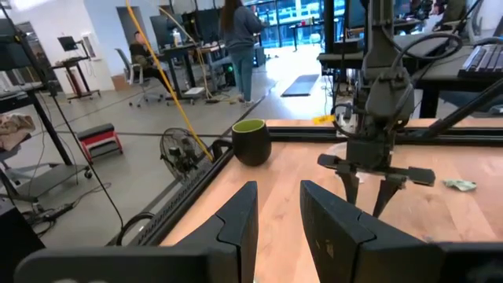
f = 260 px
The dark green mug: how wide? -> 9.4 centimeters
